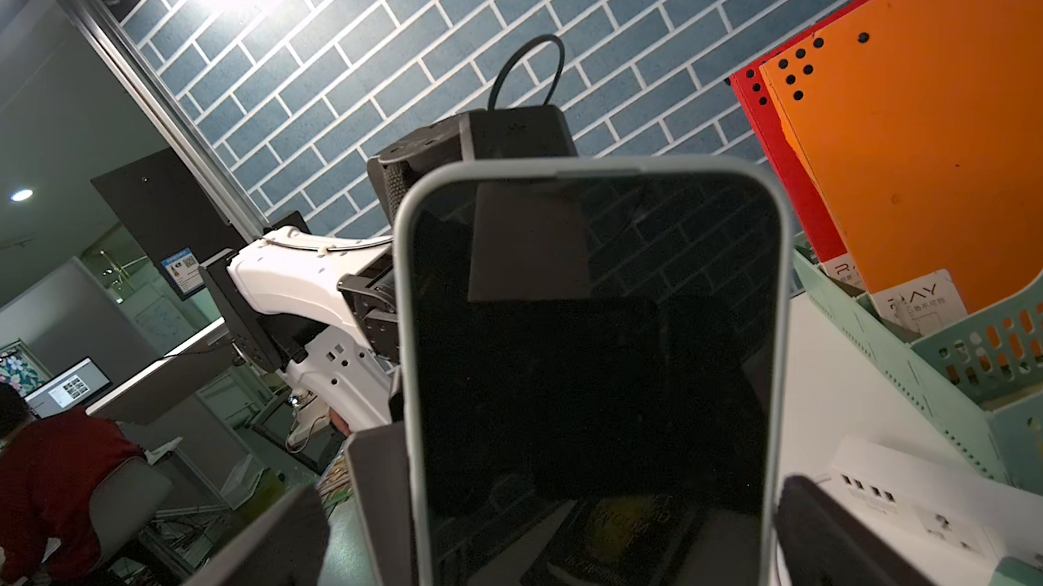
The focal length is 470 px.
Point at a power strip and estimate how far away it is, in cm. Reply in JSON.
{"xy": [984, 518], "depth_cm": 29.0}
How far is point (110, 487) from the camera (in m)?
1.855
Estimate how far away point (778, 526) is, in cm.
9.3
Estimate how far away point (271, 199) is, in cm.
73.6
